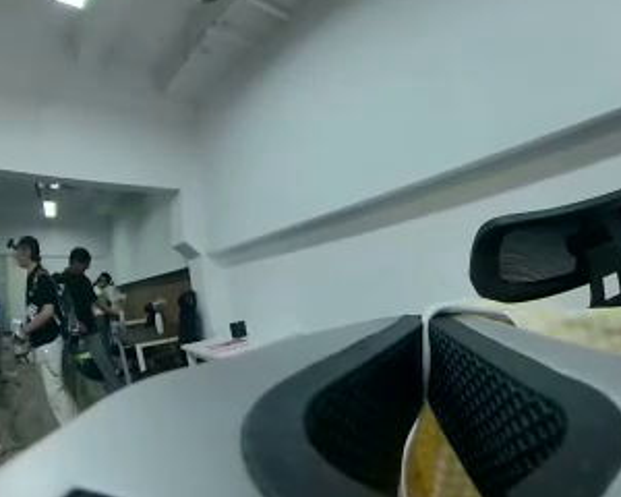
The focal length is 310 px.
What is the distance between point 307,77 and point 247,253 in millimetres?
1626

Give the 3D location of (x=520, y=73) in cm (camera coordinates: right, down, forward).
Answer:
(83.1, -69.8, 93.7)

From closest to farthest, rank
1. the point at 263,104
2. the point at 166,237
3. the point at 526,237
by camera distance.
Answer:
1. the point at 526,237
2. the point at 263,104
3. the point at 166,237

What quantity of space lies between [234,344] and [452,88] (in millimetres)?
2248

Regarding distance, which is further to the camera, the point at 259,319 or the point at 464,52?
the point at 259,319

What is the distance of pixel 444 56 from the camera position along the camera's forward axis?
1.20m

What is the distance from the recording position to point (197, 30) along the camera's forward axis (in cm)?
235.7

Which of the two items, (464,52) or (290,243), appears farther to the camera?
(290,243)

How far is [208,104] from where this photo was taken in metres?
3.23

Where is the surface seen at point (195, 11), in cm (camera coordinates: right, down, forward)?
(-113.6, -188.2, 228.1)

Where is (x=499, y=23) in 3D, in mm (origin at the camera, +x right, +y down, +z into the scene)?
(779, -973, 952)

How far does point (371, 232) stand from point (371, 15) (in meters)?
1.32

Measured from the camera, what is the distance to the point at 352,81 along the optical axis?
166.1cm

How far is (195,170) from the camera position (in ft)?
11.10

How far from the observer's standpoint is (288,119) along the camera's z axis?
7.050 feet

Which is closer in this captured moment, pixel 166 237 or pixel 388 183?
pixel 388 183

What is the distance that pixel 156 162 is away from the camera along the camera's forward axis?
316.1cm

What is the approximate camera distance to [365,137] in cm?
163.0

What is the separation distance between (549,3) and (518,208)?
0.95 meters

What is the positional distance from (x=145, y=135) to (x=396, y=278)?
2.82 meters

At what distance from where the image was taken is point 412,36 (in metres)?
1.31

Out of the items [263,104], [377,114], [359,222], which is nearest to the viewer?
[377,114]

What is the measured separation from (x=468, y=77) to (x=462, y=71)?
4.9 cm
